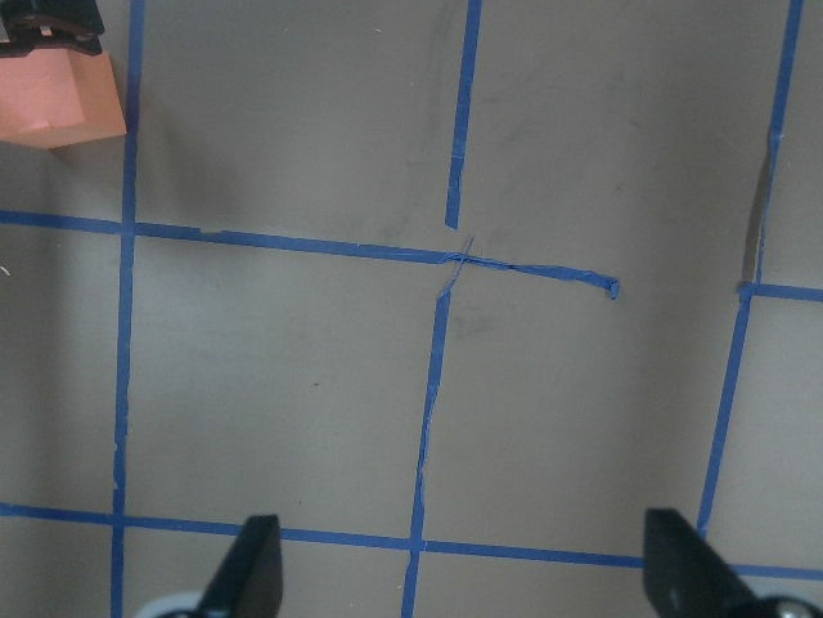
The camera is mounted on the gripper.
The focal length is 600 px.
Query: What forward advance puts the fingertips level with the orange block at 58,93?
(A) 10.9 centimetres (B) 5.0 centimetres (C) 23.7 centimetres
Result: C
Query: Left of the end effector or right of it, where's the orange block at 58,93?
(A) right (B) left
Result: B
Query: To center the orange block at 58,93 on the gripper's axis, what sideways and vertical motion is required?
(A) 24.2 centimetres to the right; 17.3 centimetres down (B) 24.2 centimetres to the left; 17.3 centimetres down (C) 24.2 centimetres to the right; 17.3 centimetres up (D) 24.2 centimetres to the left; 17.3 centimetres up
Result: D
